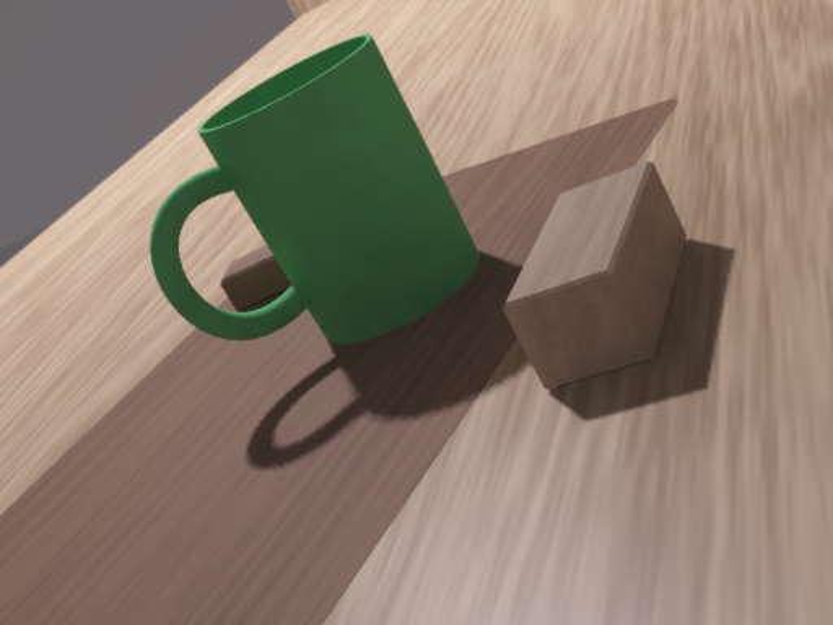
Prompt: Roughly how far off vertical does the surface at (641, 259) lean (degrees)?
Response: 0

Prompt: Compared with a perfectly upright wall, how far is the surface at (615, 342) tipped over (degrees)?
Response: 0

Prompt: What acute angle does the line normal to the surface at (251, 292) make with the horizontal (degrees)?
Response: 1

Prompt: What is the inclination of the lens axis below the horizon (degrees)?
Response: 19

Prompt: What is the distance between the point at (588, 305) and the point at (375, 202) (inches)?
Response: 5

